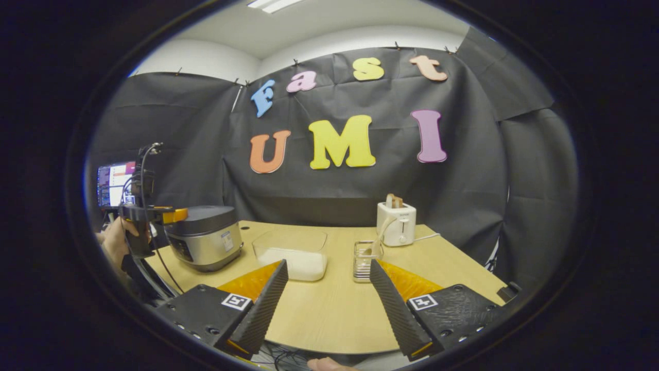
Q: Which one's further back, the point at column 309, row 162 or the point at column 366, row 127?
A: the point at column 309, row 162
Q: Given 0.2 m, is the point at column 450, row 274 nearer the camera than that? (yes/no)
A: no
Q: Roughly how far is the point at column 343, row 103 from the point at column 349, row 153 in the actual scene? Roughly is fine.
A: around 0.36 m
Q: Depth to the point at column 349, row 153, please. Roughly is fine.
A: around 0.84 m
